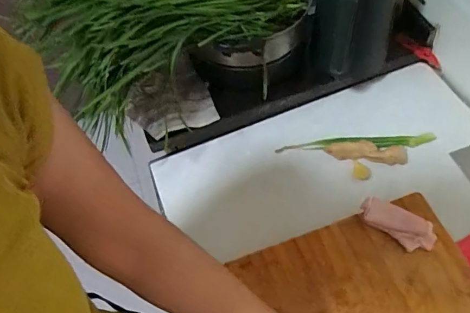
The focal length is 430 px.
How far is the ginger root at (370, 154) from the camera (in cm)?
76.3
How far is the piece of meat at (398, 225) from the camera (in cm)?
65.9
